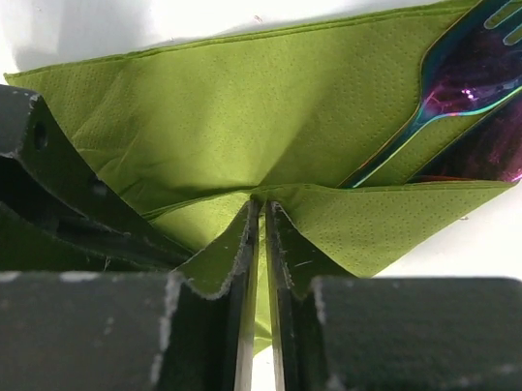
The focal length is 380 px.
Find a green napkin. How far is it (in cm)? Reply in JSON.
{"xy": [190, 128], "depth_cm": 14.6}
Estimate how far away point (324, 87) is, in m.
0.117
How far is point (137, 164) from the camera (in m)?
0.165
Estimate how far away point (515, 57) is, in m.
0.092
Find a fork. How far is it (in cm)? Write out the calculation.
Pixel: (483, 61)
Endpoints: (437, 39), (491, 107)
Size in the image = sqrt((491 - 437)^2 + (107 - 39)^2) = 87 px
True size ≈ 2.3 cm
Distance from the camera = focal length * true size / size in the image = 380 * 2.3 / 87 = 10.0 cm
